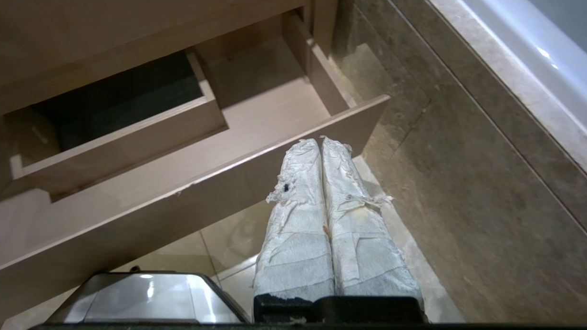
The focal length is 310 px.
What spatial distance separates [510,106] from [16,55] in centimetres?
75.8

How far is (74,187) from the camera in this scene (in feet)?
2.288

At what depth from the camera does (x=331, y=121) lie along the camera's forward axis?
0.539m

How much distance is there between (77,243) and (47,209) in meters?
0.244

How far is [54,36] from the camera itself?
0.499m

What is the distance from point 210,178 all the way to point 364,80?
474 mm

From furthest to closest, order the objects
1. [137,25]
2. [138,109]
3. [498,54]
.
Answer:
[138,109] > [137,25] > [498,54]

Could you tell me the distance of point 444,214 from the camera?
0.675m

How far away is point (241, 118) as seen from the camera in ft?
2.526

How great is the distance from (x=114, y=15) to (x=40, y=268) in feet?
1.509

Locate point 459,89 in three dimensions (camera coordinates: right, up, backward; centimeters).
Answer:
(26.3, 11.9, -48.5)

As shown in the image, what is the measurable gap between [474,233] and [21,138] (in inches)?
37.02

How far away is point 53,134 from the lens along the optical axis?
0.740 metres

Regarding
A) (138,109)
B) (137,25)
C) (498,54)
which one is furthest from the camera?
(138,109)

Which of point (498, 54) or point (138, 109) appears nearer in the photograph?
point (498, 54)

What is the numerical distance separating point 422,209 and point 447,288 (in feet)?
0.779

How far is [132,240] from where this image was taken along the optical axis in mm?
601

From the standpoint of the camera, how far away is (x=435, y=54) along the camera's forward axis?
0.504 metres

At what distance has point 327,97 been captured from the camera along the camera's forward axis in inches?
28.87

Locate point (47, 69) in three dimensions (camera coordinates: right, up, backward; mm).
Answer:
(-438, 171, -543)

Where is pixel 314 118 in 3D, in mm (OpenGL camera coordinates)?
(53, 113, -761)

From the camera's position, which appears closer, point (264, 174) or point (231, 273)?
point (264, 174)

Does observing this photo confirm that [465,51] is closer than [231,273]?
Yes
